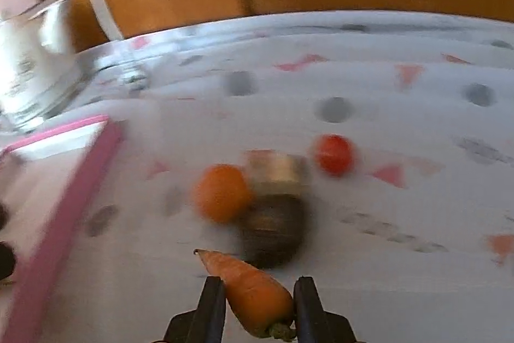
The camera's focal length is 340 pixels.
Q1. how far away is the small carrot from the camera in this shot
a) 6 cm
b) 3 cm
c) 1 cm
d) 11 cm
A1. d

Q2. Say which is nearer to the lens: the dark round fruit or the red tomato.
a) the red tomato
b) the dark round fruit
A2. b

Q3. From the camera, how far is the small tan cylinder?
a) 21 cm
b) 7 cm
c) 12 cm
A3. a

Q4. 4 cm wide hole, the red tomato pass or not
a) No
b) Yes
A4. b

